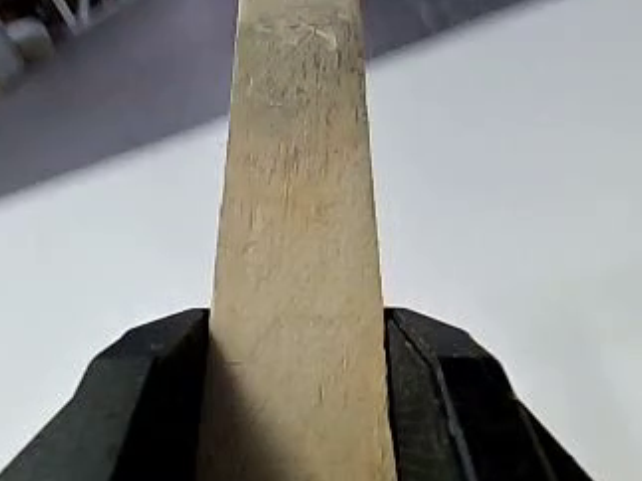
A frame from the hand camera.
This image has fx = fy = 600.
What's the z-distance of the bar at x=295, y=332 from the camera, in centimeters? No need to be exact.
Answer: Somewhere near 9 centimeters.
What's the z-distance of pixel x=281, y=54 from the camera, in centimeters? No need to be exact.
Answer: Somewhere near 12 centimeters.
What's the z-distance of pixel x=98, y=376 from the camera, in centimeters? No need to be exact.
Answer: Somewhere near 7 centimeters.
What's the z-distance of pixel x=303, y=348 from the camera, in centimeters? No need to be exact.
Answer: Somewhere near 9 centimeters.
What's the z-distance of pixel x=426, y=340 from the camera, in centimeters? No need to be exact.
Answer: Somewhere near 8 centimeters.
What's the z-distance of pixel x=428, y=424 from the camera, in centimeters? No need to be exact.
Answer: Somewhere near 7 centimeters.
